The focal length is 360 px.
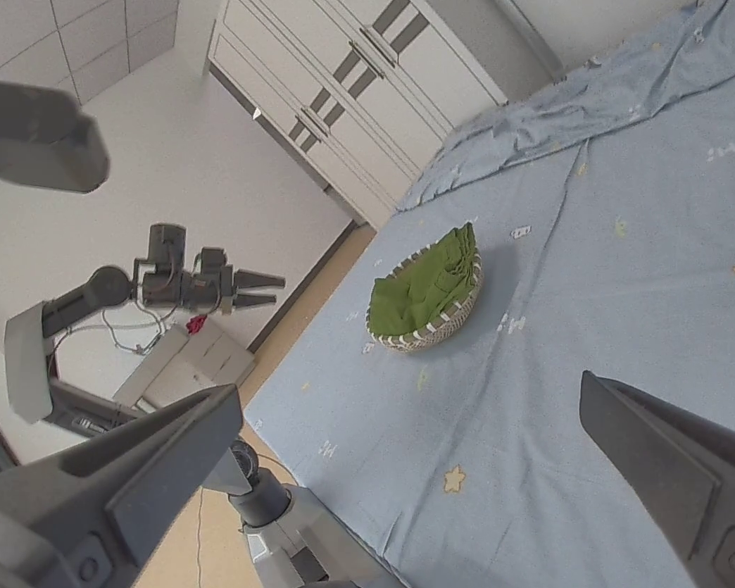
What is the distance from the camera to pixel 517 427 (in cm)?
42.8

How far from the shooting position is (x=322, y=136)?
7.272 ft

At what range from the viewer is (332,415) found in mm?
782

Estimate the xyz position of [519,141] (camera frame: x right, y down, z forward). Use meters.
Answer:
(0.428, -0.413, 0.901)

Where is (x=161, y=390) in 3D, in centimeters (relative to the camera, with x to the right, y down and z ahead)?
(-180.5, 90.6, 305.6)

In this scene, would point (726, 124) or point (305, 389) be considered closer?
point (726, 124)

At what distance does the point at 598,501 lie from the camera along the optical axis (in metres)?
0.294

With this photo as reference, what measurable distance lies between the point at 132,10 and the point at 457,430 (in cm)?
370.2

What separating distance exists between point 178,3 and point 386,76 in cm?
274.1

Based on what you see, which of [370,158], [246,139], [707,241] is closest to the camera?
[707,241]

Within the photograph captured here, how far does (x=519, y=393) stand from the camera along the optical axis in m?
0.459

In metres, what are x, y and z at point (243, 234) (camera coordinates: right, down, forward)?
(-1.226, -0.550, 3.499)

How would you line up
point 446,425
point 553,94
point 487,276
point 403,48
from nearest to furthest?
1. point 446,425
2. point 487,276
3. point 553,94
4. point 403,48

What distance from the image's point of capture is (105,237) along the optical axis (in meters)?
2.951

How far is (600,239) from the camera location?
0.503 m

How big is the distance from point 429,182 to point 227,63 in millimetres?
1901

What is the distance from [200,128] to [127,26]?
1228 mm

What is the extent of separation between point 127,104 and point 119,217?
3.845ft

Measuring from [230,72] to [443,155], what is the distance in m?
1.843

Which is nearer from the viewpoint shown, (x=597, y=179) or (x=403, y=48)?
(x=597, y=179)

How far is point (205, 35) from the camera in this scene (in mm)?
2739

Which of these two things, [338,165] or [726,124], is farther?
[338,165]

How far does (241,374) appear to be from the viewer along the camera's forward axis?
10.866 feet
